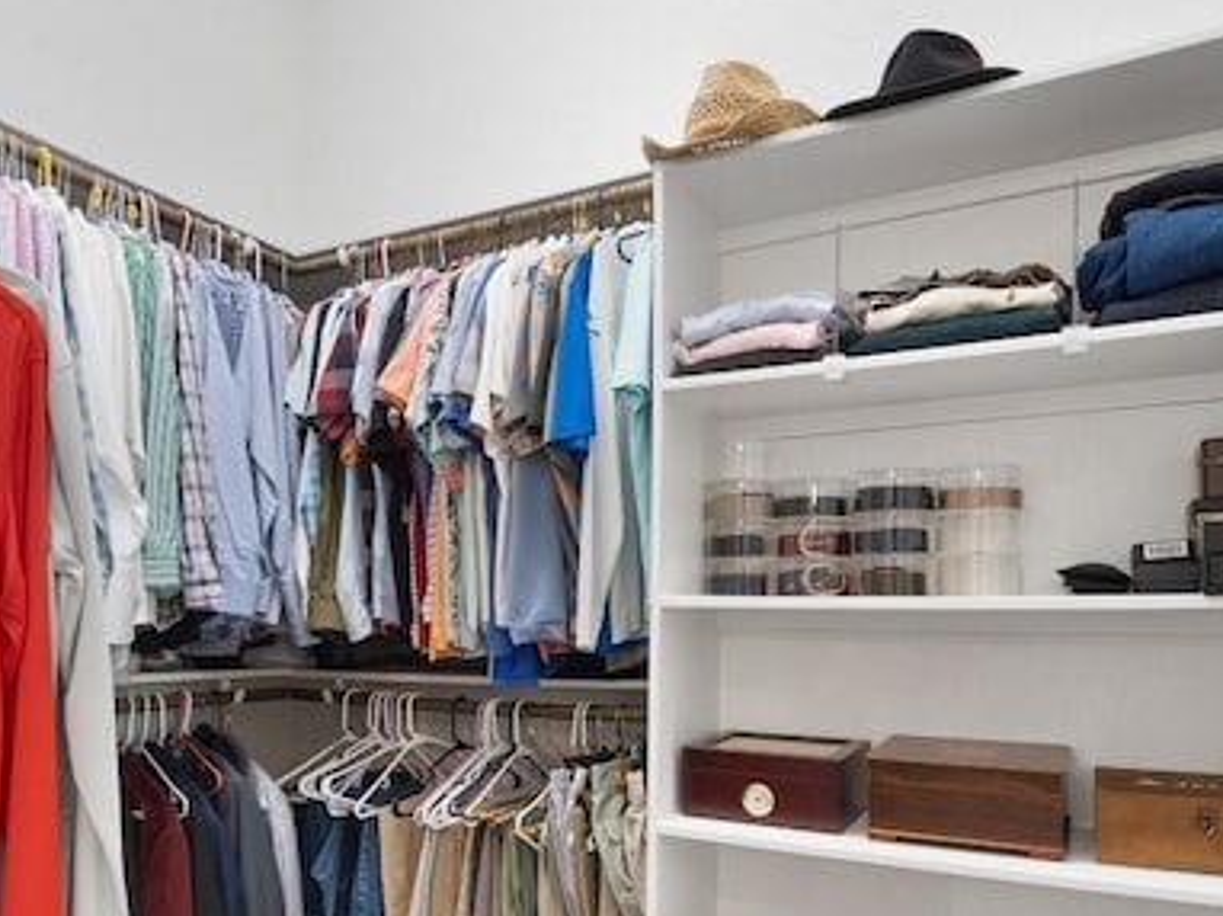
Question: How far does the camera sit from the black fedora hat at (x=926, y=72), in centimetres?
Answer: about 135.5 cm

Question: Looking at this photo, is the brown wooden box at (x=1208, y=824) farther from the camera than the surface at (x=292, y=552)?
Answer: no

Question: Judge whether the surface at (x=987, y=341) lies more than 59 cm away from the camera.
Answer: yes

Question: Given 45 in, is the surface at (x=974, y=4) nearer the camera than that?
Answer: no

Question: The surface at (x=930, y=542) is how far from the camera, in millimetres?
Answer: about 1456 mm

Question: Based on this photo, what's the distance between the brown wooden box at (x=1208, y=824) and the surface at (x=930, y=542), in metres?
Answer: about 0.481 m

